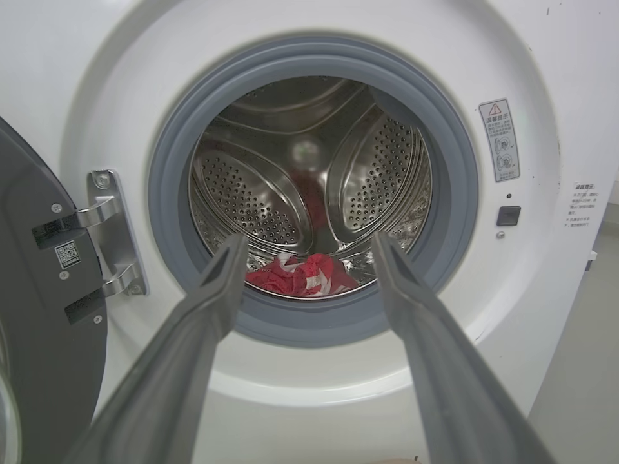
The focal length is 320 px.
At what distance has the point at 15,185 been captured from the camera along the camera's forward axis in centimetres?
23.0

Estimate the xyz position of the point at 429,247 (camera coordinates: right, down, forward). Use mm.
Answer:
(144, 18, 380)

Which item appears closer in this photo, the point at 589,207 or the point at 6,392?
the point at 6,392

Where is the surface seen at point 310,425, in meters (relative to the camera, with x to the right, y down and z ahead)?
(0.001, 0.265, 0.439)

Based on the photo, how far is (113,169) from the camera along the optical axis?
308 mm

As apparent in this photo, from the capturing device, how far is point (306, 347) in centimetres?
40.5

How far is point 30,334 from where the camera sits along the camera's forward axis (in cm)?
25.2

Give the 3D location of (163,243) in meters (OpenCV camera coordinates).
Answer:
(-0.155, 0.013, 0.340)

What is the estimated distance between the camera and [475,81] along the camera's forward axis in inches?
10.91

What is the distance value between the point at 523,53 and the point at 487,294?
25.9 centimetres

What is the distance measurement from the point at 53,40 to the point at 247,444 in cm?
51.7

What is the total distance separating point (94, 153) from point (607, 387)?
3.342 feet

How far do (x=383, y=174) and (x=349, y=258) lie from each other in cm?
20.9

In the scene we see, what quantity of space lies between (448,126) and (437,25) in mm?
86

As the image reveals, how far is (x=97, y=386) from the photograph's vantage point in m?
0.315

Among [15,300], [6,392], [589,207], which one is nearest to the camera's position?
[6,392]

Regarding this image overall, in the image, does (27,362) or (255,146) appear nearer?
(27,362)

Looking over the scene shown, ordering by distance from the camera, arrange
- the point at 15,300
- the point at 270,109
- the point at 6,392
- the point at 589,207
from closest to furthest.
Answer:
the point at 6,392 → the point at 15,300 → the point at 589,207 → the point at 270,109

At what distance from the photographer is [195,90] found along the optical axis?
280mm

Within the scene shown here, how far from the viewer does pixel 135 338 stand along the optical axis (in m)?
0.374

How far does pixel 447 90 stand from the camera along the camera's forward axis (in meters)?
0.281

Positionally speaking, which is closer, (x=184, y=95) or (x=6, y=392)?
(x=6, y=392)

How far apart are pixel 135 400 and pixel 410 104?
11.64 inches
